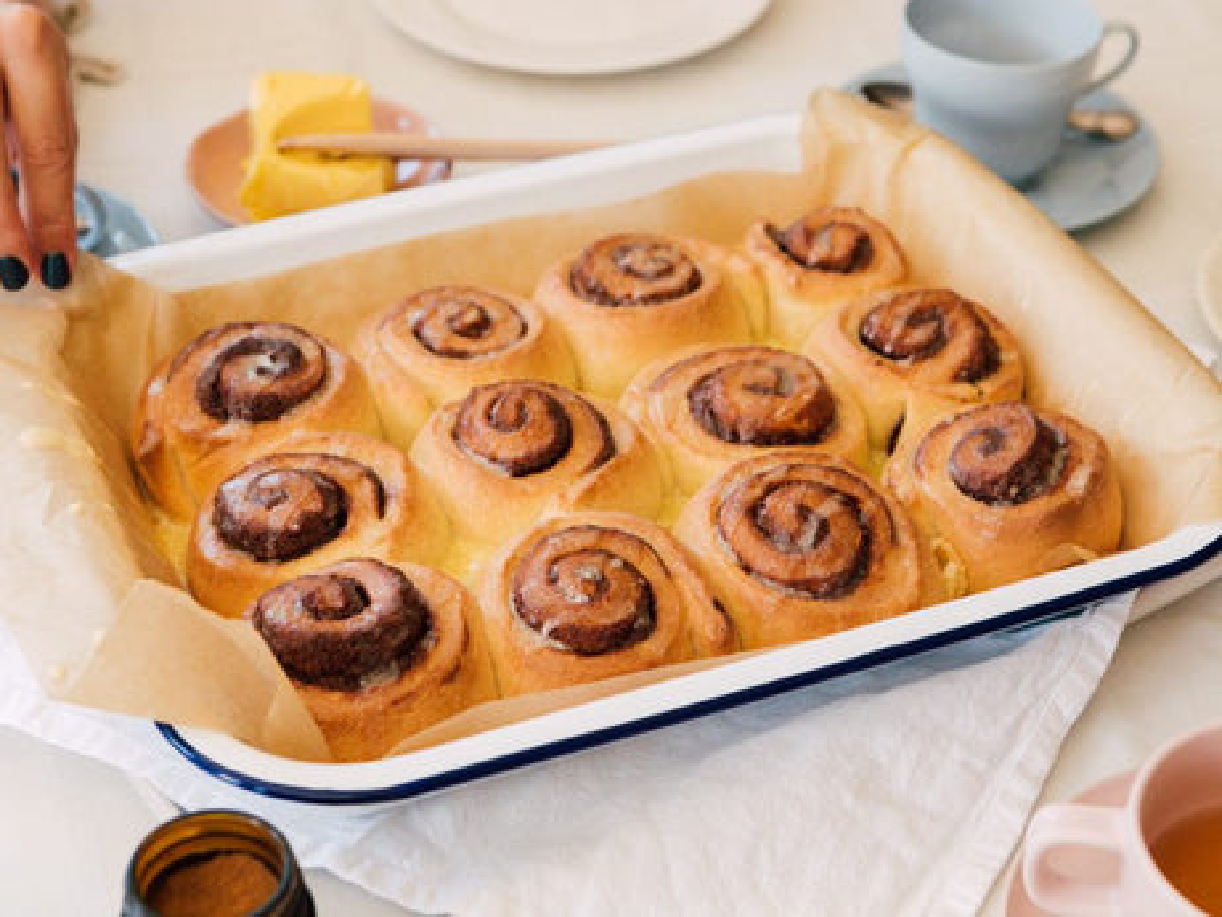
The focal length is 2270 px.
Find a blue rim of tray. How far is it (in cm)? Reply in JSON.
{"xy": [690, 708], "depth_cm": 71.5}
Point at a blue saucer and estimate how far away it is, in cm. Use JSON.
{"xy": [1077, 165], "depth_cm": 100.2}
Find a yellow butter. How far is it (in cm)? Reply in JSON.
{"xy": [308, 168], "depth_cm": 96.0}
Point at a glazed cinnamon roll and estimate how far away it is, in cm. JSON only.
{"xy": [595, 602], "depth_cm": 75.4}
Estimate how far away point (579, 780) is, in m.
0.75
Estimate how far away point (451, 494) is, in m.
0.82
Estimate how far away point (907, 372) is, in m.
0.86
